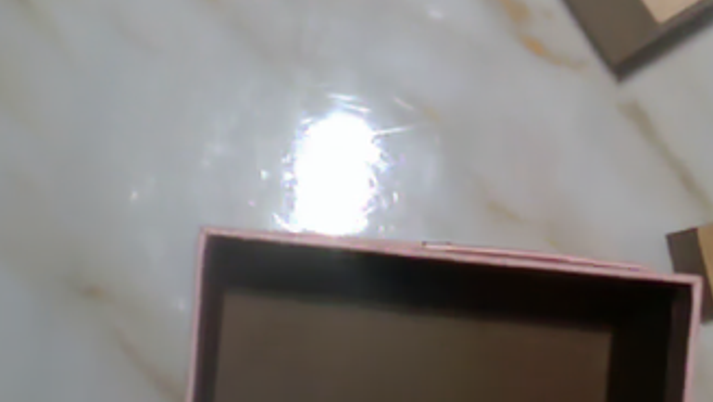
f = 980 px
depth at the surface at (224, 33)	37.2 centimetres.
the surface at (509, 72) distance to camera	37.5 centimetres.
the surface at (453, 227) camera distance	36.7 centimetres.
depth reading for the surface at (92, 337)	35.3 centimetres.
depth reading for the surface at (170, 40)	37.1 centimetres.
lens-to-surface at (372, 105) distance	37.1 centimetres.
